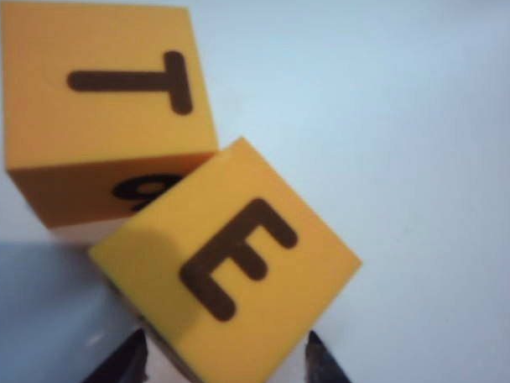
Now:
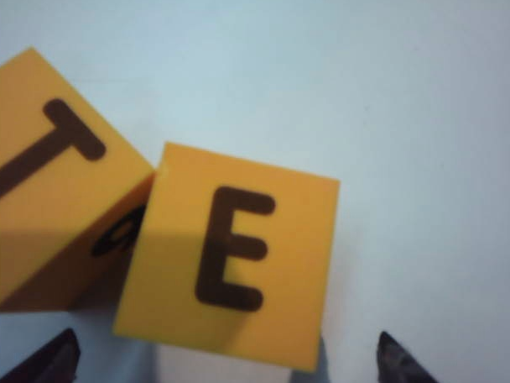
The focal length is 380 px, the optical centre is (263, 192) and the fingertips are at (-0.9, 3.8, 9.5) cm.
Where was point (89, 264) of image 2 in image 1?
[102, 197]
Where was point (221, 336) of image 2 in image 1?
[176, 323]
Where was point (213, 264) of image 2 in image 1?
[211, 256]
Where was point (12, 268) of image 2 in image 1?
[48, 148]
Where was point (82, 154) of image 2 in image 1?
[170, 103]
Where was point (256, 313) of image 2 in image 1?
[220, 324]
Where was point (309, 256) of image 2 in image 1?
[299, 307]
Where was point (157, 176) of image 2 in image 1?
[216, 156]
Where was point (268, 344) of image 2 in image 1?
[213, 361]
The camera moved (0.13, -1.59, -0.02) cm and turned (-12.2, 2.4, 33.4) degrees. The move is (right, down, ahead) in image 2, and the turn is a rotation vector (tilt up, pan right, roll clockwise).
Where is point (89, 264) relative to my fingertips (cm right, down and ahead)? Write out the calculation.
Same point in image 1: (102, 197)
Lens distortion: small
Corrected for the turn = (102, 197) rotated by (12.2, -2.4, -33.4) degrees = (92, 214)
Parallax in y = 214 - 264 = -50 px
Pixels from centre = 214 - 192 = 22 px
Depth = (focal length * move down - pixels from centre * move ahead) / parallax = (380 * (-1.59) - 22 * (-0.02)) / (-50) = (-604.2 - (-0.44)) / (-50) = -603.76 / (-50) = 12.1 cm
Right of the camera = (x - centre x) * depth / focal length = (89 - 263) * 12.1 / 380 = -5.5 cm
Down from the camera = (y - centre y) * depth / focal length = (264 - 192) * 12.1 / 380 = 2.3 cm
From the fingertips = (right, down, depth) - fingertips = (-5.5, 2.3, 12.1) - (-0.9, 3.8, 9.5) = (-4.6, -1.5, 2.6) cm
Between the fingers? no
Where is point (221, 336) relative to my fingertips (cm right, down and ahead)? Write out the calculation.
Same point in image 1: (176, 323)
Lens distortion: small
Corrected for the turn = (176, 323) rotated by (12.2, -2.4, -33.4) degrees = (226, 271)
Parallax in y = 271 - 336 = -65 px
Pixels from centre = 271 - 192 = 79 px
Depth = (focal length * move down - pixels from centre * move ahead) / parallax = (380 * (-1.59) - 79 * (-0.02)) / (-65) = (-604.2 - (-1.58)) / (-65) = -602.62 / (-65) = 9.3 cm
Right of the camera = (x - centre x) * depth / focal length = (221 - 263) * 9.3 / 380 = -1.0 cm
Down from the camera = (y - centre y) * depth / focal length = (336 - 192) * 9.3 / 380 = 3.5 cm
From the fingertips = (right, down, depth) - fingertips = (-1.0, 3.5, 9.3) - (-0.9, 3.8, 9.5) = (-0.1, -0.3, -0.2) cm
Between the fingers? yes
